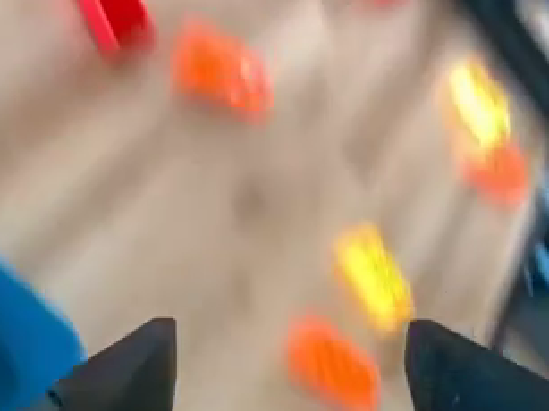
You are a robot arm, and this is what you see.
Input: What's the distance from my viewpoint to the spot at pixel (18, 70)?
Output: 33.4 centimetres
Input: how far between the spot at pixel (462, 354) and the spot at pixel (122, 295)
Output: 26.8 centimetres
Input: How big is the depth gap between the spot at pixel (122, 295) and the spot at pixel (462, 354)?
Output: 24.0 centimetres
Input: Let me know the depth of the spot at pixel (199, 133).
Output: 39.7 centimetres
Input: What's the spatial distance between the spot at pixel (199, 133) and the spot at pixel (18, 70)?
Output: 11.9 centimetres
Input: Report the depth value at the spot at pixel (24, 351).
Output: 27.5 centimetres
